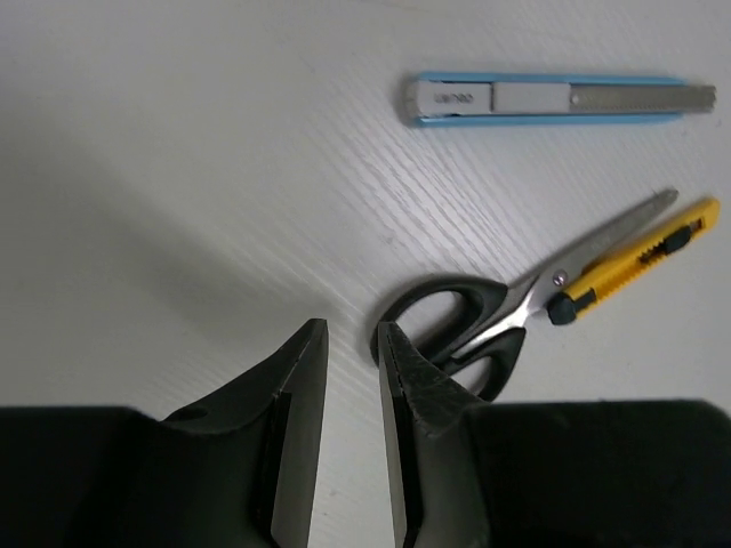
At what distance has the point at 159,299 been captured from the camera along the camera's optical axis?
15.0 centimetres

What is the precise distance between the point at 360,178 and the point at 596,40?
11.1 centimetres

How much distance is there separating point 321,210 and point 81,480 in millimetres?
134

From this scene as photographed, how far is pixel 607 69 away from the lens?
0.586 feet

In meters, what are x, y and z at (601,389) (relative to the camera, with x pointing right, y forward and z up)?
(0.115, 0.219, -0.054)

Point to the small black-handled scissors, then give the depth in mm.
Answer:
(480,325), 182 mm

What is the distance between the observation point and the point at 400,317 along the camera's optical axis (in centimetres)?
17.8

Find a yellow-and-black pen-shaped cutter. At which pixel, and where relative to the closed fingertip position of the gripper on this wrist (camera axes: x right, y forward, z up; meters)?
(634, 264), offset (0.127, 0.053, 0.024)

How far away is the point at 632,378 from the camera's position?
224 millimetres

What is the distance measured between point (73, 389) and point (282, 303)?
0.247 ft

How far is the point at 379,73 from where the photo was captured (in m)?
0.154

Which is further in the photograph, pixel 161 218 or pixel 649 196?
pixel 649 196

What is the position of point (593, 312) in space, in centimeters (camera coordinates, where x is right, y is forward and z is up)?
(10.4, 20.6, -1.5)

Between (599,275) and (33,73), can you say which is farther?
(599,275)

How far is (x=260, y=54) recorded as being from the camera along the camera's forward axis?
0.142 metres

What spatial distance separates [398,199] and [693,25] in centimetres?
14.9

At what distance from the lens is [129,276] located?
0.480ft

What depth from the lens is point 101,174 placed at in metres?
0.137
